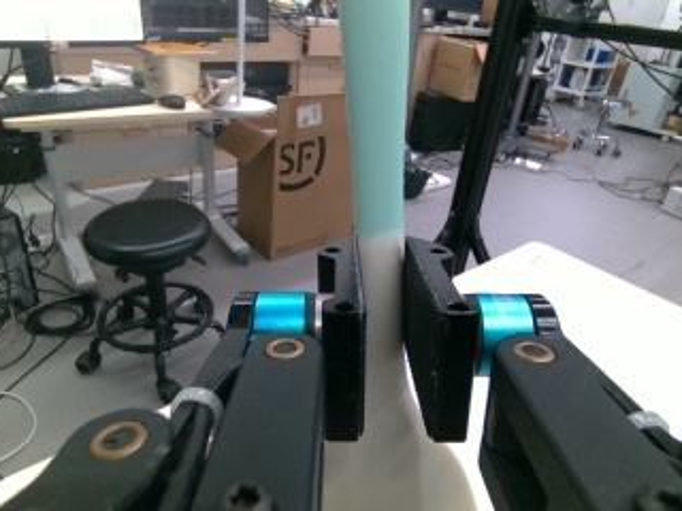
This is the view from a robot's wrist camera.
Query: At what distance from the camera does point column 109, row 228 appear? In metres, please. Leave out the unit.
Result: 1.164
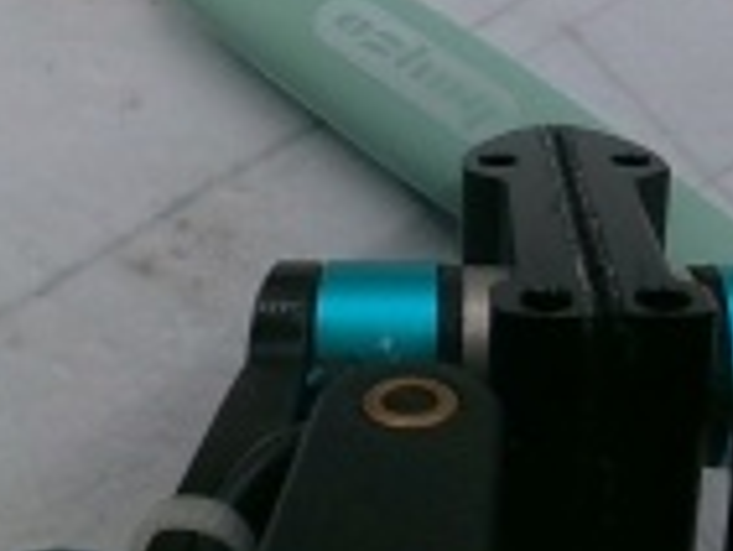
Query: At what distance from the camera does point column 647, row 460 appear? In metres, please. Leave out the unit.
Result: 0.075
